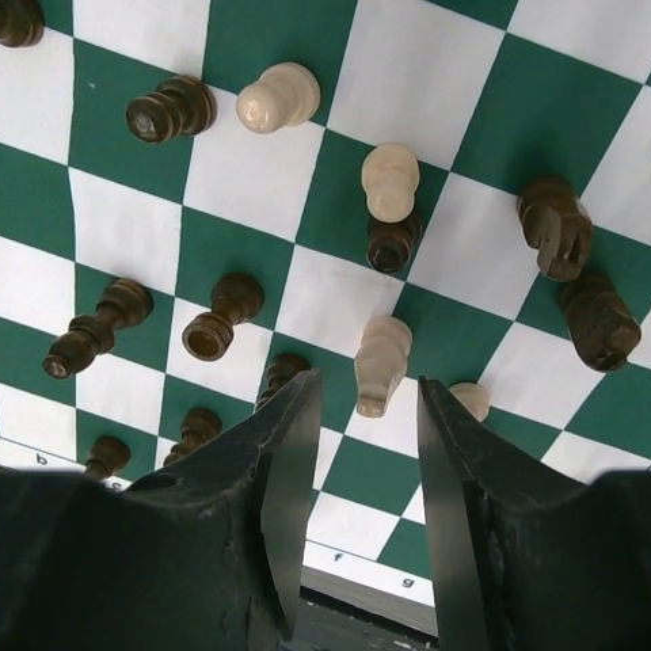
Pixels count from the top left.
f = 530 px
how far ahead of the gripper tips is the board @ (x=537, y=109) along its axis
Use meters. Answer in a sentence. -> The forward distance from the fingertips along the gripper's axis to the board @ (x=537, y=109) is 0.049m.
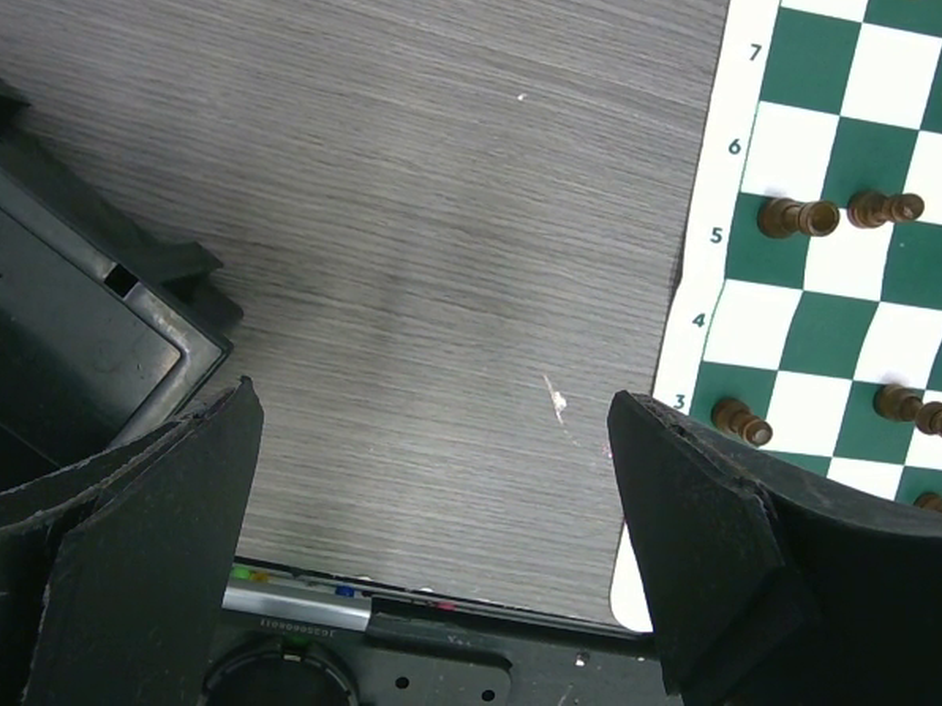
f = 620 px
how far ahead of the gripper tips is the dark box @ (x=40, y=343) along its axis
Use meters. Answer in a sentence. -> The forward distance from the fingertips along the gripper's axis to the dark box @ (x=40, y=343) is 0.070m.
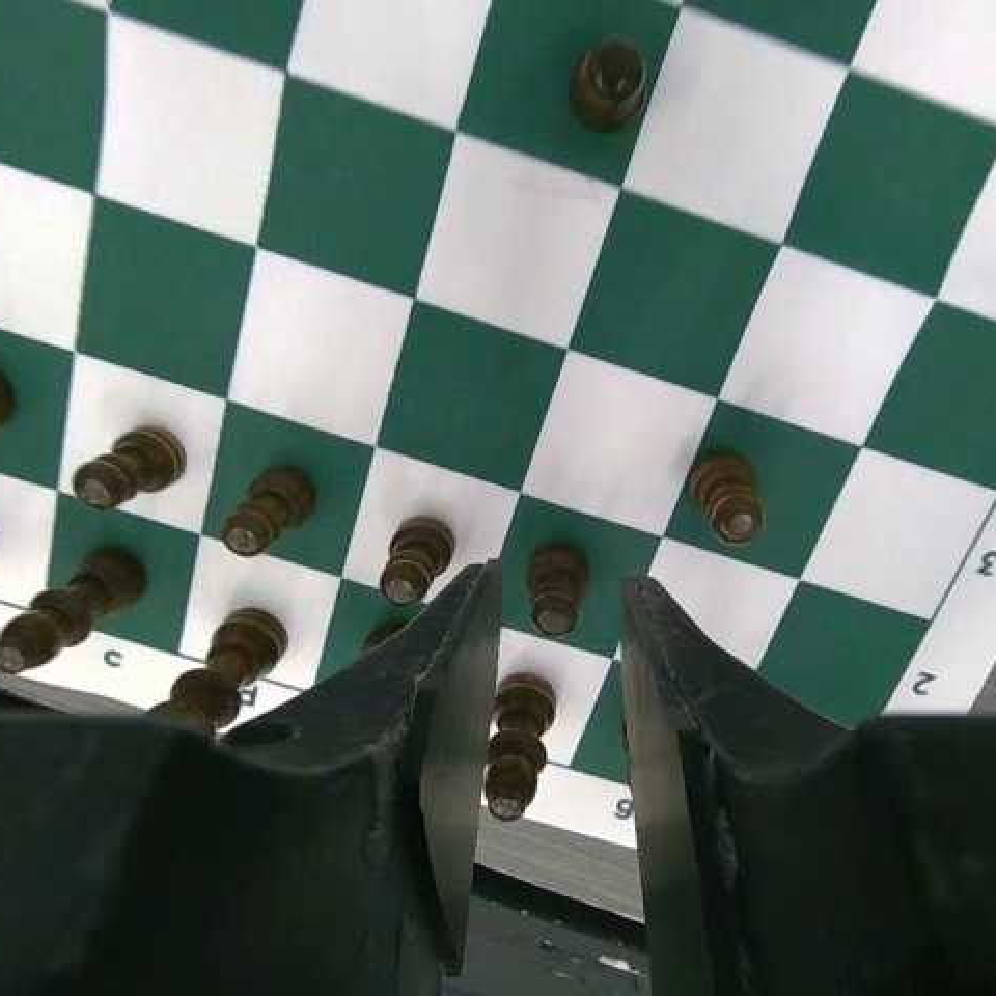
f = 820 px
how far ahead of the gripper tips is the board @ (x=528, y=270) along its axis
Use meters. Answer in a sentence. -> The forward distance from the fingertips along the gripper's axis to the board @ (x=528, y=270) is 0.073m.
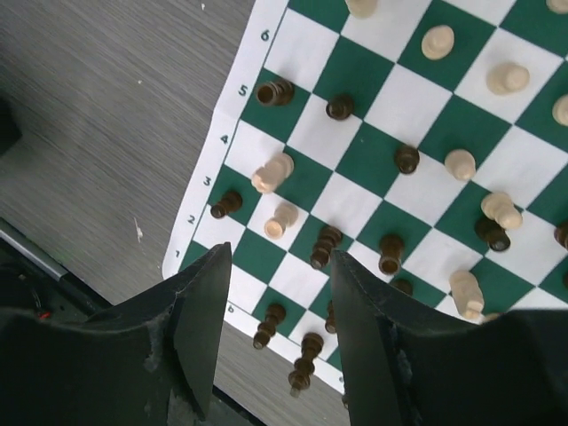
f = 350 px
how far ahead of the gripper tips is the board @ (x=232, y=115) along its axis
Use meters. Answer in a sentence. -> The forward distance from the fingertips along the gripper's axis to the board @ (x=232, y=115) is 0.122m.
